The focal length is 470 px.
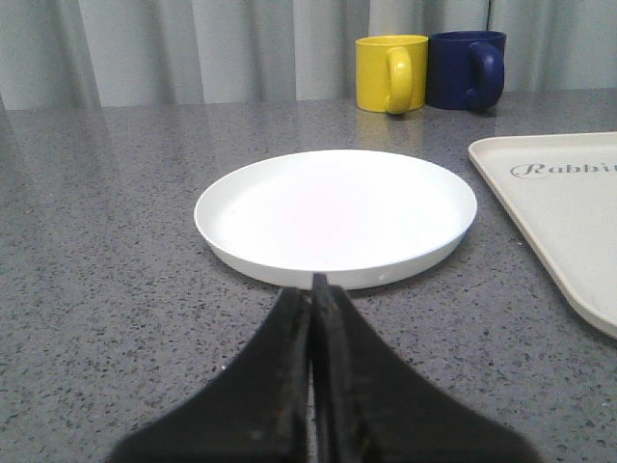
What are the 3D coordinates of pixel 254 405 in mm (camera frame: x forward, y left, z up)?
(68, 8, -28)

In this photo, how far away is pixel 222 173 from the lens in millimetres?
429

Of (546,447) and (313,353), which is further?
(546,447)

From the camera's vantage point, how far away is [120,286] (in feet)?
0.88

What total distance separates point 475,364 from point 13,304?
9.39 inches

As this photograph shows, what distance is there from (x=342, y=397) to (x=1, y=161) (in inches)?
20.76

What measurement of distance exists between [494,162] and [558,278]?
0.630 ft

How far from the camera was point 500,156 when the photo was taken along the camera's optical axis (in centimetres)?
41.7

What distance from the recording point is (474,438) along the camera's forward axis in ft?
0.20

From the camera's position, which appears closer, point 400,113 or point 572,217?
point 572,217

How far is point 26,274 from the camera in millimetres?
286

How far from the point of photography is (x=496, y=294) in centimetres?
24.3

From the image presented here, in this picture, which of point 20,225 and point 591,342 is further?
point 20,225

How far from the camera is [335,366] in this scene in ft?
0.28

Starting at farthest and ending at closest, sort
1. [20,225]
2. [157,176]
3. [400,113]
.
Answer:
[400,113]
[157,176]
[20,225]

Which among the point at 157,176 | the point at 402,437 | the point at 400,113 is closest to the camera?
the point at 402,437

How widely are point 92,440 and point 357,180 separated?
0.26 metres

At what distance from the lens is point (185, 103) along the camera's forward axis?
2.282 ft

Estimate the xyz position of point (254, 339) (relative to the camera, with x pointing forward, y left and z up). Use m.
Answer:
(0.092, 0.011, -0.025)

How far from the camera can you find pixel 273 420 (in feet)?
0.21

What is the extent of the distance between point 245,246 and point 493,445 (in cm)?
24.8

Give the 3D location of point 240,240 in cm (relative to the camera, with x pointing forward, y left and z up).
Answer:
(30.7, 4.5, -2.0)

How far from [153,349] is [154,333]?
12mm
